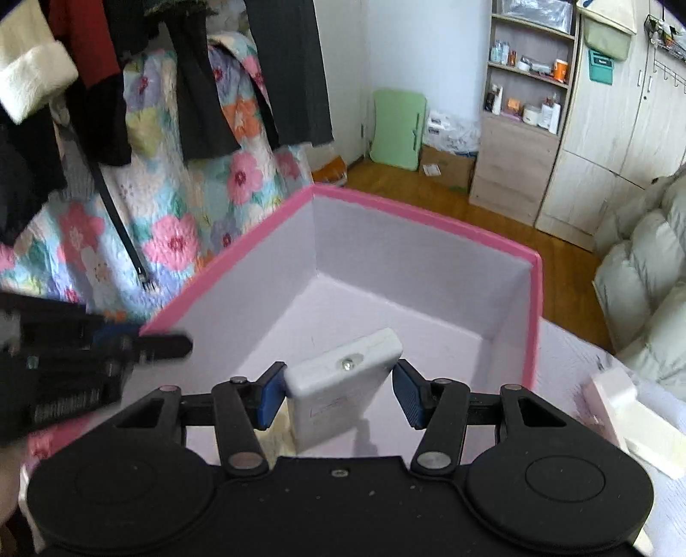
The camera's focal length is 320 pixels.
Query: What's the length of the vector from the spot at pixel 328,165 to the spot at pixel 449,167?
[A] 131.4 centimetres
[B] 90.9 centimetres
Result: B
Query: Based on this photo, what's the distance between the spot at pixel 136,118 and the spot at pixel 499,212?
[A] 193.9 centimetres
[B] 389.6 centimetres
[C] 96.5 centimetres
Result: A
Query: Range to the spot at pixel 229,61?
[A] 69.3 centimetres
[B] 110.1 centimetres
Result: A
